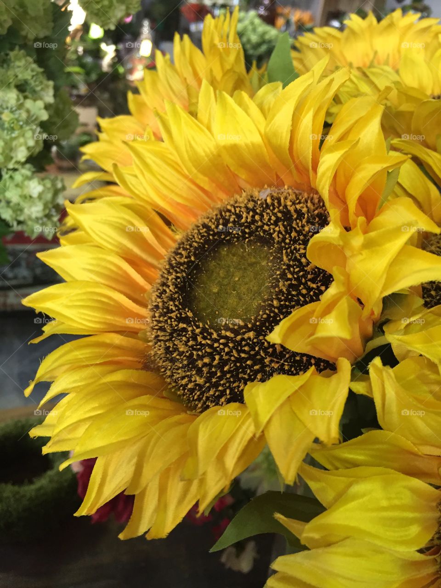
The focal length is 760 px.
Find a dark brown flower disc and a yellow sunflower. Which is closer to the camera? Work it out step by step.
Dark brown flower disc: pixel (235, 294), depth ≈ 36.8 cm
Yellow sunflower: pixel (174, 90), depth ≈ 46.5 cm
Depths: 36.8 < 46.5
Answer: dark brown flower disc
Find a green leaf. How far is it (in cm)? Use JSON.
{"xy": [266, 518], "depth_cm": 32.9}
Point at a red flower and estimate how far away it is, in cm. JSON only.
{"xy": [109, 507], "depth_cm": 43.5}
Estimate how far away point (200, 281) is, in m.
0.387
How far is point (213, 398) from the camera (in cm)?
36.4
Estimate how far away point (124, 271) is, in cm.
40.5
